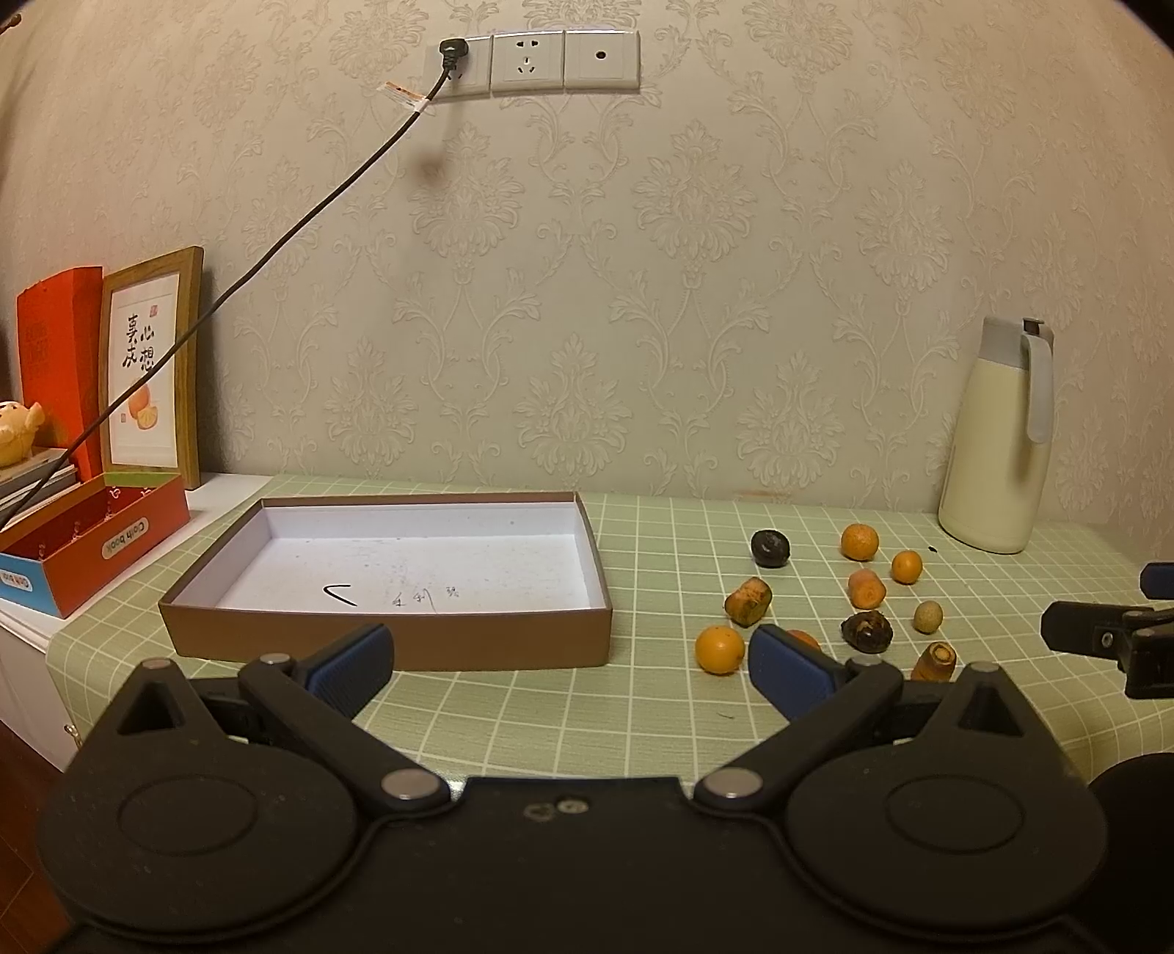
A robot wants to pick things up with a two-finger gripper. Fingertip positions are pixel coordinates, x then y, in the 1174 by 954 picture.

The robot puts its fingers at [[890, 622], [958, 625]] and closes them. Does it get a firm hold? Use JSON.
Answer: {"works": true}

